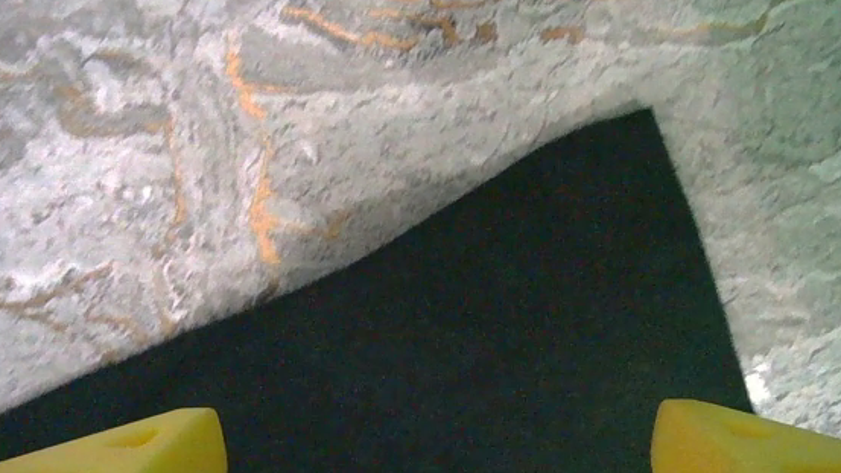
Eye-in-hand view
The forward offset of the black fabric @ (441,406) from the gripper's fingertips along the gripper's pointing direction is 35mm.
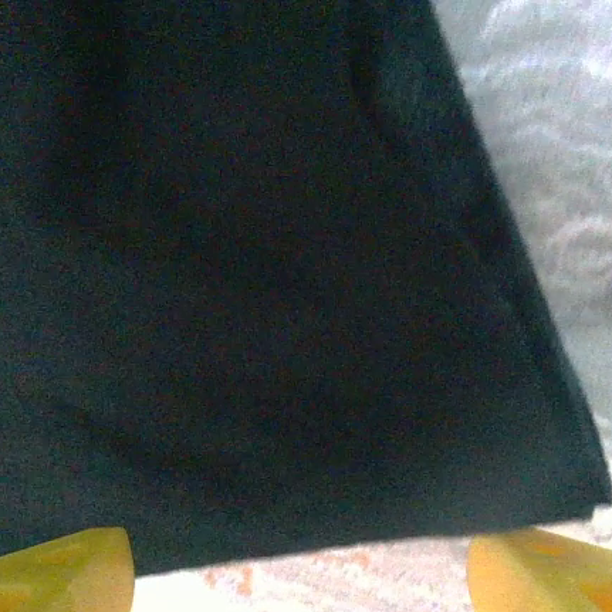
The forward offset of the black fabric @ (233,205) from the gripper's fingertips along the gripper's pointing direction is 14mm.
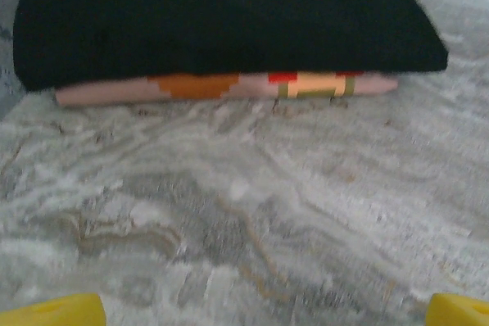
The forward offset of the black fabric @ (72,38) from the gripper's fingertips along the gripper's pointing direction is 161mm.
